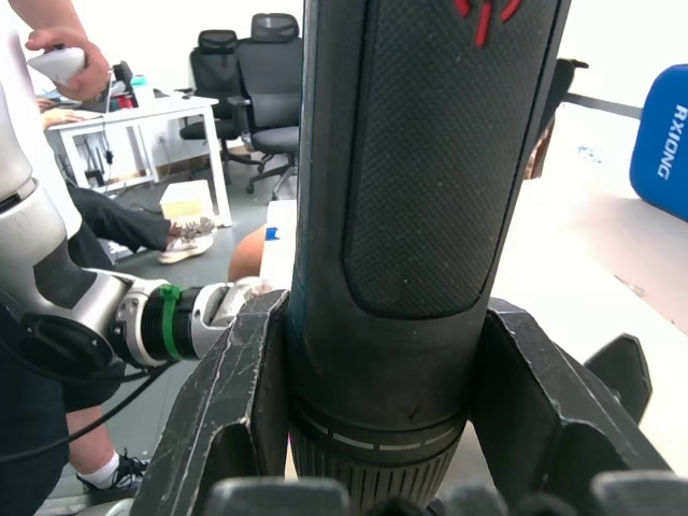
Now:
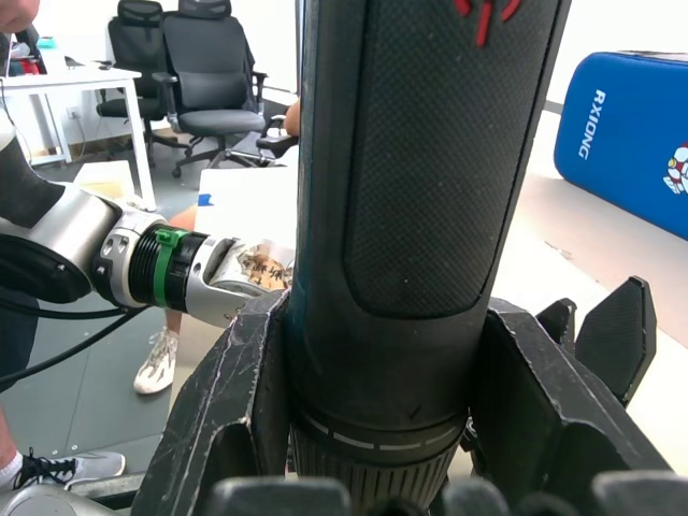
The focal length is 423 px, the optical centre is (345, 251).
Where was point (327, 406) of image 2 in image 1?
on the gripper
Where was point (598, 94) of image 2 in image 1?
[678, 109]
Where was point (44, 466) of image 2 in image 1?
[136, 465]
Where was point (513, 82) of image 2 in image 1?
on the gripper
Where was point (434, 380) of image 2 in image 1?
on the gripper
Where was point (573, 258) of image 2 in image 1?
[645, 294]
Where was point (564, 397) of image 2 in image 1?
on the gripper
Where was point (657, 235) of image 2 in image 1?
out of view
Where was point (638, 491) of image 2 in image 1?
on the gripper
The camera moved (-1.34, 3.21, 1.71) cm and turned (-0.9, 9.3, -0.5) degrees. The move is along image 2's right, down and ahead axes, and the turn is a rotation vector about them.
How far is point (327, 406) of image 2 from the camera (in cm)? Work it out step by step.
Match in image 1: it moves with the camera, so can't triangulate
Depth by eye ≈ 7.2 cm
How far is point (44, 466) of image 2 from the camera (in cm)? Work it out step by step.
Match in image 1: (136, 465)
Lens distortion: too large to triangulate
Depth by eye ≈ 94.6 cm
